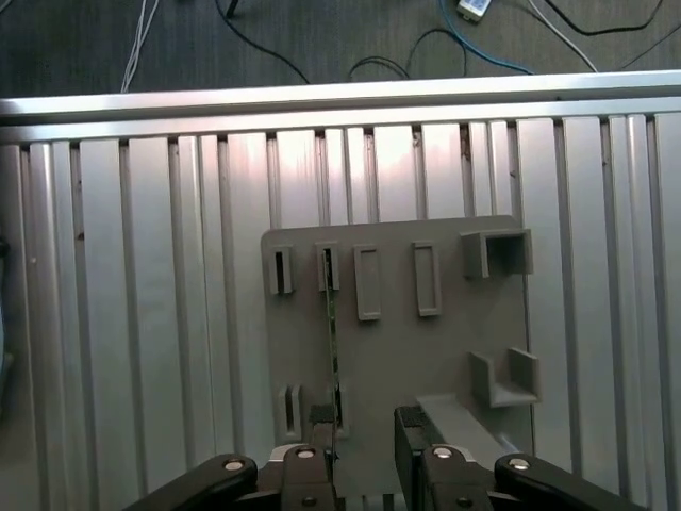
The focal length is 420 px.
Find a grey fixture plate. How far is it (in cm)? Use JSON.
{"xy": [410, 329], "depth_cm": 33.7}
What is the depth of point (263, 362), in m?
0.34
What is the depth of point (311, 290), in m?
0.34
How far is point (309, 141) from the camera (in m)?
0.34
